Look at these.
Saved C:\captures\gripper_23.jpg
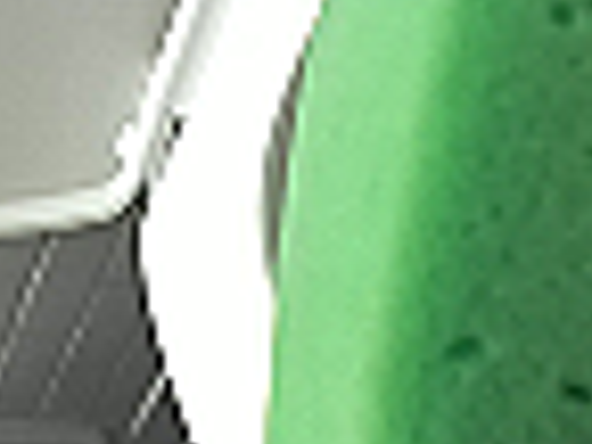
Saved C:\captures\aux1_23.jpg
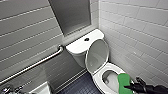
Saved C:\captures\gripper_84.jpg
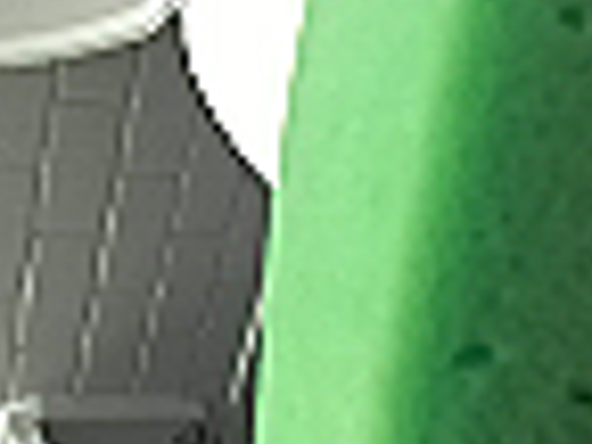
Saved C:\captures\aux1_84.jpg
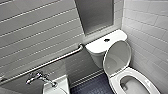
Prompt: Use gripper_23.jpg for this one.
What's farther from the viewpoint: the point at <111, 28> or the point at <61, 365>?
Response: the point at <61, 365>

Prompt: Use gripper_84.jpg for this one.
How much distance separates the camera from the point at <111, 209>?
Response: 810 millimeters

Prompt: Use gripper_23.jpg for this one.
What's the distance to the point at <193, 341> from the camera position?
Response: 376 millimeters

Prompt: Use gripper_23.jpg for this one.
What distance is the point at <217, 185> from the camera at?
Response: 382 millimeters

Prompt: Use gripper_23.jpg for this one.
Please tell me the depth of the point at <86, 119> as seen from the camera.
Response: 420 millimeters

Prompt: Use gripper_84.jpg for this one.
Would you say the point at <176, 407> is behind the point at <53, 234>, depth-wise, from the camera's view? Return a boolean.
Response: true

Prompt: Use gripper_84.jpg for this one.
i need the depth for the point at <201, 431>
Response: 997 millimeters

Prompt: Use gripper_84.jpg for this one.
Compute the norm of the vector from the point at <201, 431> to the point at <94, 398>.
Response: 164 millimeters

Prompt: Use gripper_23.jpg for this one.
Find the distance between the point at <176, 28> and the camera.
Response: 402 millimeters

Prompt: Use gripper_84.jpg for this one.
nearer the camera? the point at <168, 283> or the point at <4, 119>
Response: the point at <4, 119>

